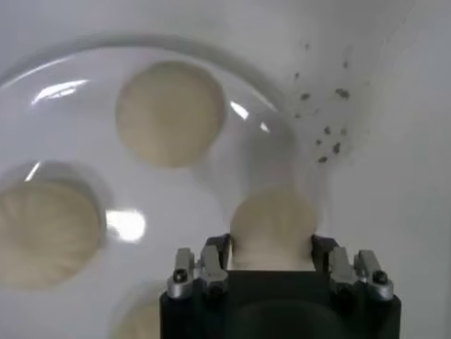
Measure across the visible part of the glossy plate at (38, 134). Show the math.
Physical size ≈ 21.3 cm
Edge pixels: (138, 46), (138, 301)
Apparent size = 301 − 46 = 255 px
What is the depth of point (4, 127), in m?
0.225
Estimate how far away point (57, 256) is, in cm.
22.0
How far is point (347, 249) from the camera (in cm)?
31.5
